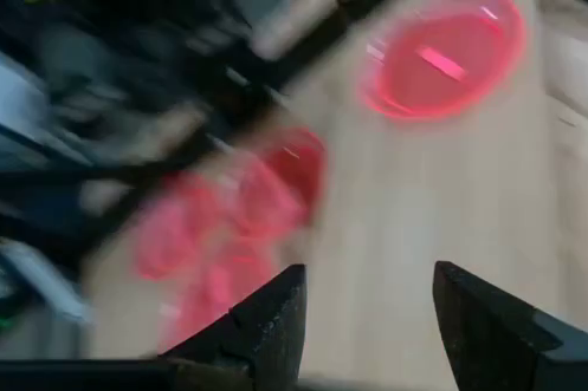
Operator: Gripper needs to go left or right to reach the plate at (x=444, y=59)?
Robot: My answer: right.
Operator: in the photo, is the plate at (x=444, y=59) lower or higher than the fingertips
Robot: The plate at (x=444, y=59) is higher in the photo.
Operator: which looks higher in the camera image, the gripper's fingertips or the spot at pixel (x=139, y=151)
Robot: In the camera image, the spot at pixel (x=139, y=151) appears higher than the gripper's fingertips.
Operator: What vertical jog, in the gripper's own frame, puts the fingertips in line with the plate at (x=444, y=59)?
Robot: You'd move 6.6 cm up.
